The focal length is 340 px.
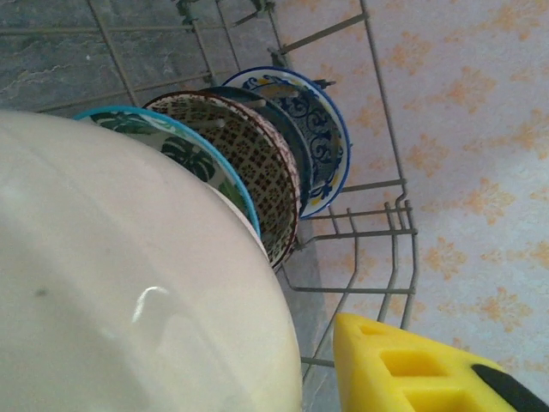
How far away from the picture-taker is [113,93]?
24.8 cm

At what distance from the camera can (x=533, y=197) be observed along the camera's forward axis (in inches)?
15.70

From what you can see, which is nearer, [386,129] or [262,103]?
[262,103]

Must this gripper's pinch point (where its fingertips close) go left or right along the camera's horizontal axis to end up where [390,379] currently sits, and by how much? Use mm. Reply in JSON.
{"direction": "right", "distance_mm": 20}

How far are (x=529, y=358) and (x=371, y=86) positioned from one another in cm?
41.3

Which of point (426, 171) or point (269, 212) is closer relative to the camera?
point (269, 212)

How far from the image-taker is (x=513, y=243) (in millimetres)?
414

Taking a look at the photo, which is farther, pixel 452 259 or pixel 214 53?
pixel 452 259

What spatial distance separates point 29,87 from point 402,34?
17.31 inches

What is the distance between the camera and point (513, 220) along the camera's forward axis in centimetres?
41.2

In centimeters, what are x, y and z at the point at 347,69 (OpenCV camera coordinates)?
(10.5, -20.1, 50.1)

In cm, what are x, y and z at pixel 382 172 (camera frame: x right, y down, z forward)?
(15.3, -4.6, 49.1)

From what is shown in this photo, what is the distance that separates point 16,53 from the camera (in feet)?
0.658

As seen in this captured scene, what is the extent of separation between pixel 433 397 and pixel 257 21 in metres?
0.468

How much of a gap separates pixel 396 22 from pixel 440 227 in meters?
0.287

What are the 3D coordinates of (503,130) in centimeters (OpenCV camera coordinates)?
(27.6, -9.0, 40.7)

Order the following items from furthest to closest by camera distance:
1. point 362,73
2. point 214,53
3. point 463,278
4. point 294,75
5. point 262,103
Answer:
point 362,73
point 463,278
point 214,53
point 294,75
point 262,103

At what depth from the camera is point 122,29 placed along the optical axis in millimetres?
260

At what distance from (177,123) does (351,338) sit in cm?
11.0

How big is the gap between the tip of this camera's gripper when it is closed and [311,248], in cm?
38.8

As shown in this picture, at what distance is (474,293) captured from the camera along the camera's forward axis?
17.44 inches

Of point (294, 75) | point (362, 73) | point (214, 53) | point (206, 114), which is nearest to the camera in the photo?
point (206, 114)

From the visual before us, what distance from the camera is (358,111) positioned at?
1.639 ft

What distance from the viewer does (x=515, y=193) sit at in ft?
1.337

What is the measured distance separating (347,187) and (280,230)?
0.352m

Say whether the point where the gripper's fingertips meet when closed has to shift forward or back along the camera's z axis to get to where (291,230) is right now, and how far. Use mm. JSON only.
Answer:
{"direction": "forward", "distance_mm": 83}

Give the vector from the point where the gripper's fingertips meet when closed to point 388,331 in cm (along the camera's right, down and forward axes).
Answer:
(2.5, -0.5, -1.5)
